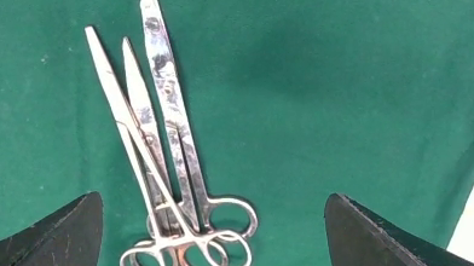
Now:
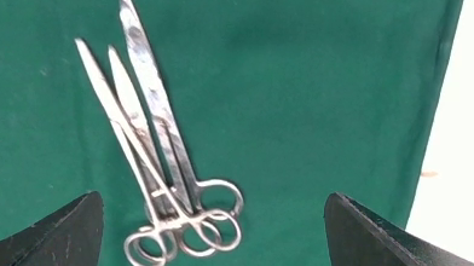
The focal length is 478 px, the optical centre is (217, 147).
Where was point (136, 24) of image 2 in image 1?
[155, 14]
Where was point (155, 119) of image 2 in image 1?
[167, 124]
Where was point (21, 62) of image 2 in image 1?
[18, 45]
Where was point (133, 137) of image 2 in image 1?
[140, 142]
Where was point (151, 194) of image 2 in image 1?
[155, 206]
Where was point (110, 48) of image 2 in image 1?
[125, 40]
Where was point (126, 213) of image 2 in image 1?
[125, 224]
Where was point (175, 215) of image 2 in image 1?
[180, 232]
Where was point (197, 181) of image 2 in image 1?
[208, 197]
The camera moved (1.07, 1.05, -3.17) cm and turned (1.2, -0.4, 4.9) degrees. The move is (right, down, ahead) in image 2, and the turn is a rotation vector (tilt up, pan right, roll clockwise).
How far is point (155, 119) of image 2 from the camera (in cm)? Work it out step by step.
Match in image 1: (167, 124)
Lens distortion: small
With the camera's turn undone = (167, 124) rotated by (-1.2, 0.4, -4.9) degrees = (169, 138)
Disparity in y = 138 − 119 = 19 px
Pixels from centre = 138 − 147 = -9 px
Depth = (focal length × move down − pixels from centre × move ahead) ÷ disparity = (478 × 1.05 − (-9) × (-3.17)) ÷ 19 = (501.9 − 28.53) ÷ 19 = 473.37 ÷ 19 = 24.9 cm
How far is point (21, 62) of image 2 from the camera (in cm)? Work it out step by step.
Match in image 1: (18, 45)
Lens distortion: small
With the camera's turn undone = (18, 45) rotated by (-1.2, 0.4, -4.9) degrees = (15, 73)
Disparity in y = 73 − 62 = 11 px
Pixels from centre = 73 − 147 = -74 px
Depth = (focal length × move down − pixels from centre × move ahead) ÷ disparity = (478 × 1.05 − (-74) × (-3.17)) ÷ 11 = (501.9 − 234.58) ÷ 11 = 267.32 ÷ 11 = 24.3 cm
